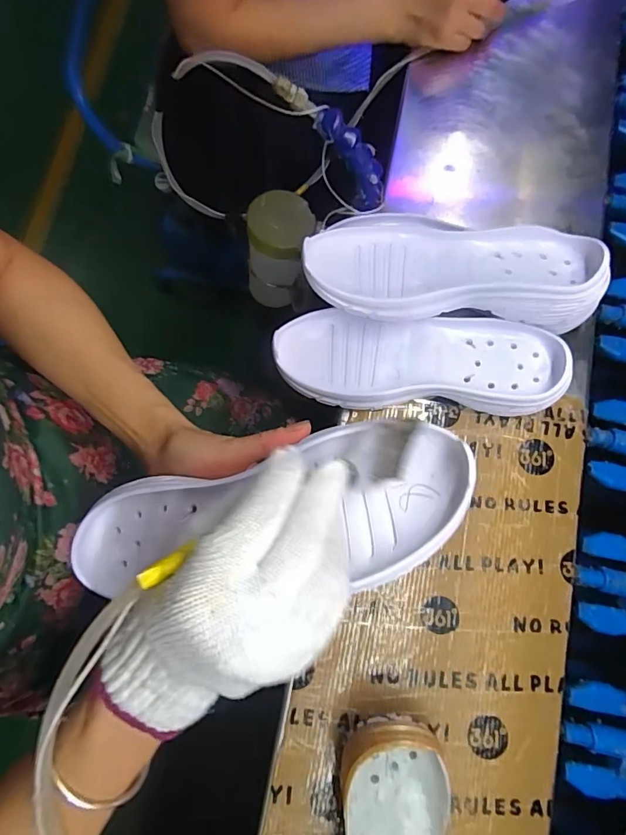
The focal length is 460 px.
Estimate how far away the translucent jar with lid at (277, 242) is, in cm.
53.8
